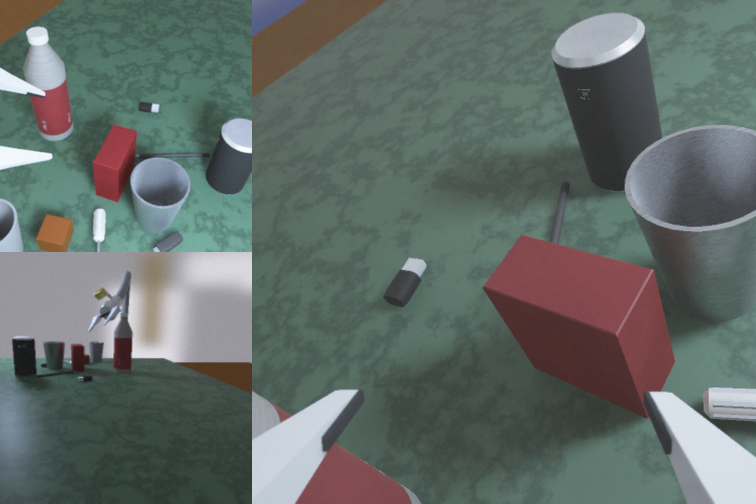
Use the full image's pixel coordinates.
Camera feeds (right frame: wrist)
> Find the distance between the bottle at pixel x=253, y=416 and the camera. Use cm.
about 19.7 cm
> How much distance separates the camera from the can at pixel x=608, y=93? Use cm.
about 33.8 cm
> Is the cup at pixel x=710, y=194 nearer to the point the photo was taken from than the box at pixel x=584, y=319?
no
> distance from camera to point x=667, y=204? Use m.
about 0.304 m
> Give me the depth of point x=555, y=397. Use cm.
about 31.1 cm
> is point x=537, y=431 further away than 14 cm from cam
yes
